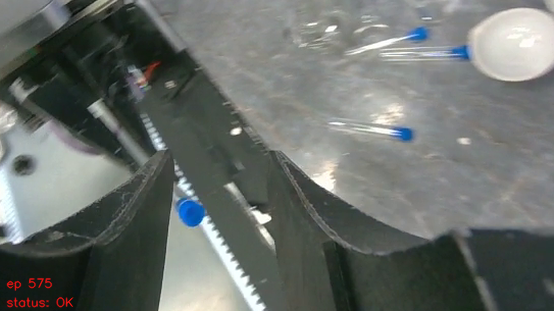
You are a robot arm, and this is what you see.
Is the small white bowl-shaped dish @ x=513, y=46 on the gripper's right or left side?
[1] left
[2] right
2
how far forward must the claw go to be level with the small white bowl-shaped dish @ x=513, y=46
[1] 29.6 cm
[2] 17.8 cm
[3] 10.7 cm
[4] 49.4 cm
2
